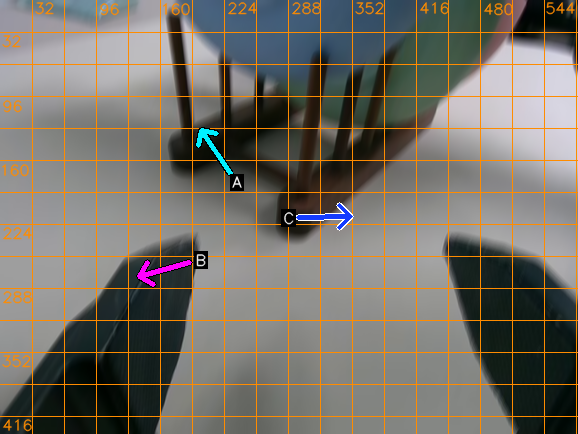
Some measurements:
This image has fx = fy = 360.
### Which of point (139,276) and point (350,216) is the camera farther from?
Point (350,216)

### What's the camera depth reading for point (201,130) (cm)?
26.0 cm

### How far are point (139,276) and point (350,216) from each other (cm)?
17.3 cm

